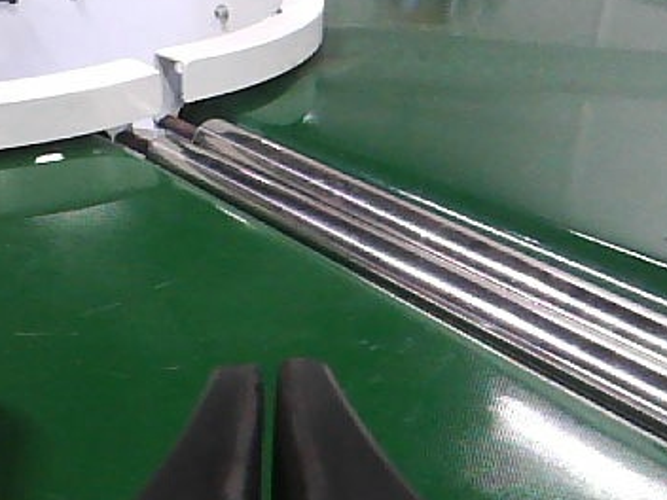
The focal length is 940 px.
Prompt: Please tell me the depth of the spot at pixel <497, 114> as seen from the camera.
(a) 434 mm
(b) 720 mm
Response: b

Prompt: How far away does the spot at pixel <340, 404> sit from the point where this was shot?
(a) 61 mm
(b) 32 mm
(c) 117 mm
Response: c

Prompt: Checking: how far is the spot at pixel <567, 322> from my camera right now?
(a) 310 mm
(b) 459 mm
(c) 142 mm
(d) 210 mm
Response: b

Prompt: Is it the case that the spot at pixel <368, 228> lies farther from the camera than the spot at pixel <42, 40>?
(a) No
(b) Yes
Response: a

